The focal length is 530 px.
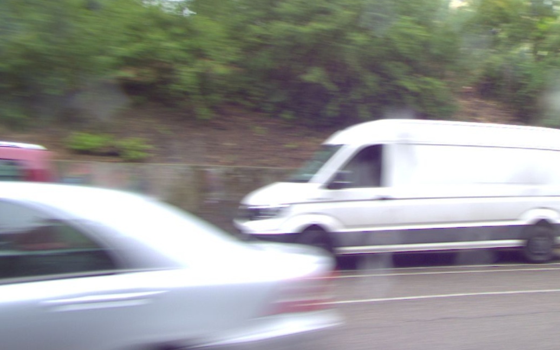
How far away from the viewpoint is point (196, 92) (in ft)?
49.7

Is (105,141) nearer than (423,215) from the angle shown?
No

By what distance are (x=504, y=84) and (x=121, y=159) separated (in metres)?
12.9

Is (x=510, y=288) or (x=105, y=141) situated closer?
(x=510, y=288)

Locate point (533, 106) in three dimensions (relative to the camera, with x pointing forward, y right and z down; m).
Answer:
(16.69, 8.37, -2.20)

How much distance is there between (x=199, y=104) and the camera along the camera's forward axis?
48.1 feet

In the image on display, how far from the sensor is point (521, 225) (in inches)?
371

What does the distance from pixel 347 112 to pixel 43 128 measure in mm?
7649

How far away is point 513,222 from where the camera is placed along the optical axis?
9339 millimetres

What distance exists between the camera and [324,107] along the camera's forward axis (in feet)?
50.8

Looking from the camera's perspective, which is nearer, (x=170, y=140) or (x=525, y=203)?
(x=525, y=203)

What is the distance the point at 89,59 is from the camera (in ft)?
43.0

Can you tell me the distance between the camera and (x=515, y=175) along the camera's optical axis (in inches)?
370

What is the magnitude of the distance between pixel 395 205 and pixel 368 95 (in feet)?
23.4

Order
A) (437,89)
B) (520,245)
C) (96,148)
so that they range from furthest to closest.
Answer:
(437,89), (96,148), (520,245)

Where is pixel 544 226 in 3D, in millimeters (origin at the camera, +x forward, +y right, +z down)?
(9513, 5034, 936)

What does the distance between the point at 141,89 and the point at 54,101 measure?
2575 mm

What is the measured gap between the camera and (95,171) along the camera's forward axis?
12.3 metres

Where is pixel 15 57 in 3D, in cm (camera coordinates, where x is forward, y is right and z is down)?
(1265, -554, -238)

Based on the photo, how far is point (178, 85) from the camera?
13929mm

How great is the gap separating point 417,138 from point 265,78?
25.5 ft

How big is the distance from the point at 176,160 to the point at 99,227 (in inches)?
394

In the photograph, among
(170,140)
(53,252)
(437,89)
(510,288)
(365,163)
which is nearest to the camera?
(53,252)
